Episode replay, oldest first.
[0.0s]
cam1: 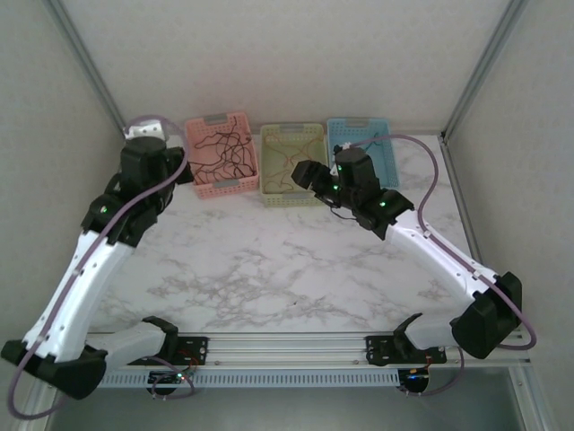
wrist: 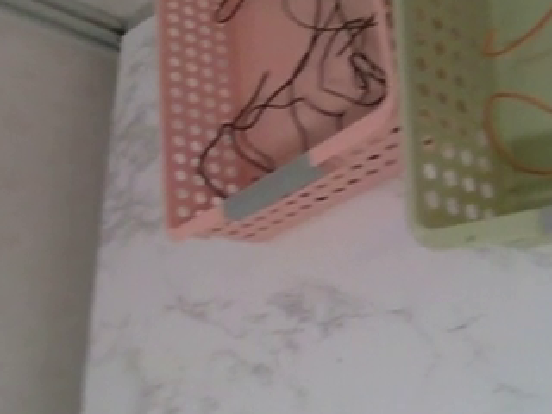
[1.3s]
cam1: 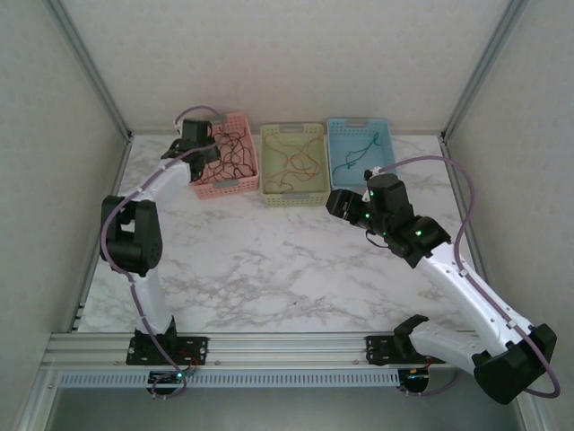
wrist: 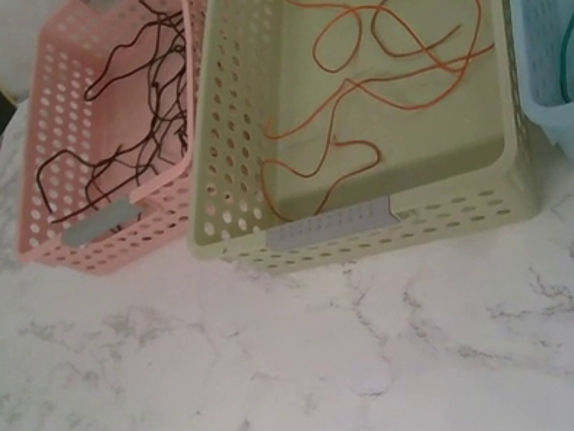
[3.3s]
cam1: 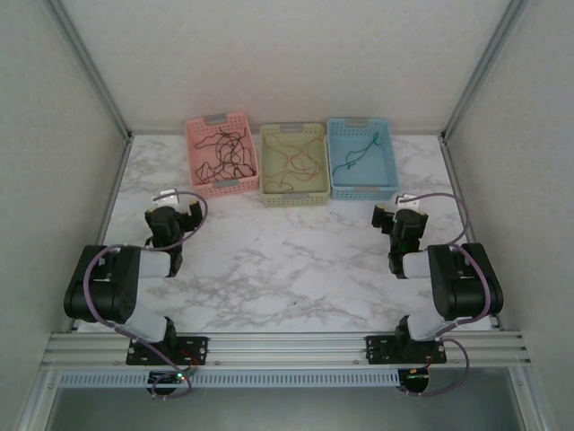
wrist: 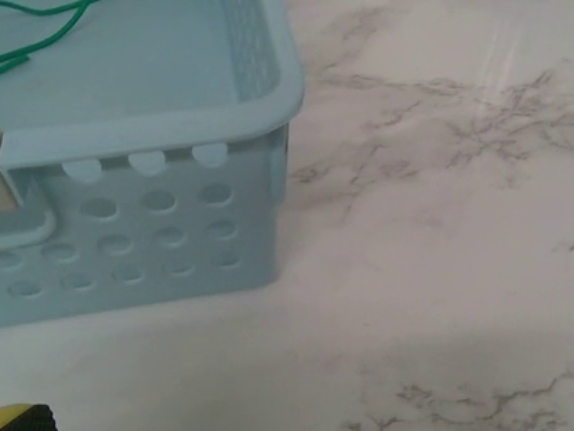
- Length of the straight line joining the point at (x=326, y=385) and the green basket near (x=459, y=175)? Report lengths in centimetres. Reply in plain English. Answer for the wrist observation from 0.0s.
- Between the point at (x=326, y=385) and the green basket near (x=459, y=175), the distance is 18.0 centimetres.
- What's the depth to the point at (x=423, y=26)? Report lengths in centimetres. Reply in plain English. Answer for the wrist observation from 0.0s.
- The camera is separated from the point at (x=423, y=26) by 36.0 centimetres.
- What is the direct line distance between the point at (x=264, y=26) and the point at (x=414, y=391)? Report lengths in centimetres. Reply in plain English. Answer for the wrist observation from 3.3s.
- Measured point to point, the point at (x=264, y=26) and the point at (x=414, y=391) are 11.4 centimetres apart.
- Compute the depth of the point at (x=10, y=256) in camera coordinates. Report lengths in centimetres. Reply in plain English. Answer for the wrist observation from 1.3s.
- The z-distance from the camera to the point at (x=10, y=256) is 68.4 centimetres.
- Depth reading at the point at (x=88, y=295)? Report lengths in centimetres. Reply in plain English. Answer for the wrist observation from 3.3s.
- Looking through the camera, the point at (x=88, y=295) is about 16.8 centimetres away.
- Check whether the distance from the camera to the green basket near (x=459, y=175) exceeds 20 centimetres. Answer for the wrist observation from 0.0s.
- yep
